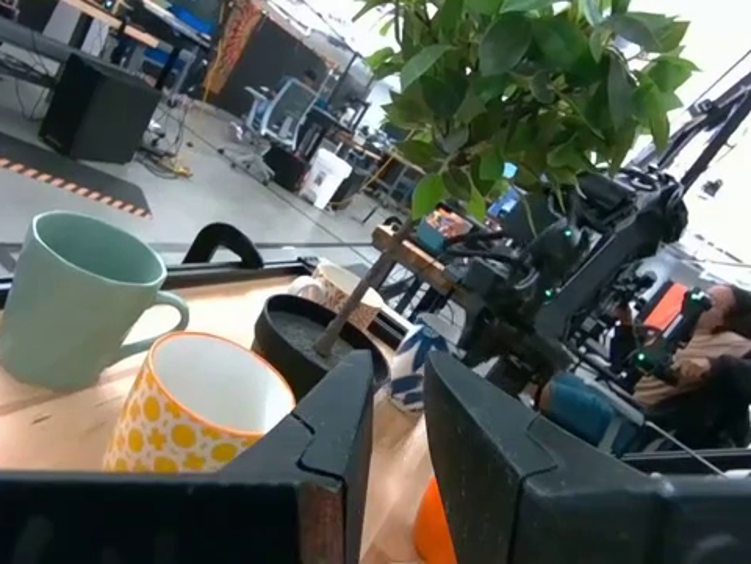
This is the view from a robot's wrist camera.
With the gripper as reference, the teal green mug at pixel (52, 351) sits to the left.
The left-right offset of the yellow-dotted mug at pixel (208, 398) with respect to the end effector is 10cm left.
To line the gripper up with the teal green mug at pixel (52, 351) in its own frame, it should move 21cm left and 10cm down.
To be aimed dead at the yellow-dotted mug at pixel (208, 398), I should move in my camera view down.
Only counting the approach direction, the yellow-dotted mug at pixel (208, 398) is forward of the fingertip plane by 16cm.
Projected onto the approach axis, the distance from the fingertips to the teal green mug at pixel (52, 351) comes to 19cm.
